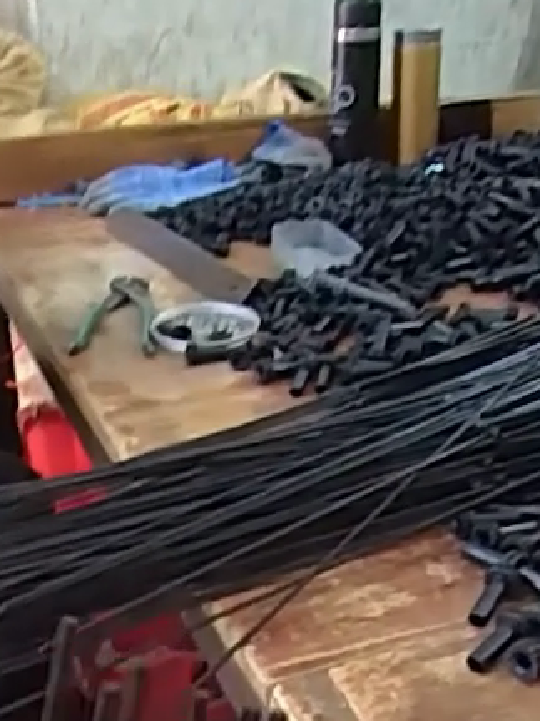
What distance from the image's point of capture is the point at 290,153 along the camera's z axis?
1.28 m

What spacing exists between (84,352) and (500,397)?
1.138 feet

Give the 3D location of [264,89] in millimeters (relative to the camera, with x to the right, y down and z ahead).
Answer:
(-12, -627, 2308)

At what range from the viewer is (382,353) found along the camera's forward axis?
77.6 centimetres

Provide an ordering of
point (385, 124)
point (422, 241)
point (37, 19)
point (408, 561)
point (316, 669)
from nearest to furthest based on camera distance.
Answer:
point (316, 669) < point (408, 561) < point (422, 241) < point (385, 124) < point (37, 19)

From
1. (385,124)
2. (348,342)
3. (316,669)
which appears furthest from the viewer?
(385,124)

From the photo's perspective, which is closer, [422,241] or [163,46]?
[422,241]

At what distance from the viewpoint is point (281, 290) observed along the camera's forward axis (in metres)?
0.88

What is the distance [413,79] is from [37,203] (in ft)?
1.65

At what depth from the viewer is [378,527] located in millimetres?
567

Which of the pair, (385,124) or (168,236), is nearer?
(168,236)

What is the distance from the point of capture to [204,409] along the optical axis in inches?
28.42

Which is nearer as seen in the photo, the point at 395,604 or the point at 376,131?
the point at 395,604

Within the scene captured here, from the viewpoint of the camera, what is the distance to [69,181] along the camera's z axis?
1234mm

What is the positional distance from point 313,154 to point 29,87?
3.722 ft

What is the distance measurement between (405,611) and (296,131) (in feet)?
2.88

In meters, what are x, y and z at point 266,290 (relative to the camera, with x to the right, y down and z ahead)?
(-0.003, -0.062, 0.888)

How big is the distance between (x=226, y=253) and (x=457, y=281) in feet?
0.78

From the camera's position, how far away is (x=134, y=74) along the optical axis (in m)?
2.59

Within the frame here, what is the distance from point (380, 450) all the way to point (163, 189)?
664 millimetres

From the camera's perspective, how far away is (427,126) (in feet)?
4.42

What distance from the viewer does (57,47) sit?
8.375ft

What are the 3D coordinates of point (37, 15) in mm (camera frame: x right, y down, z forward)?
(-593, -881, 2507)
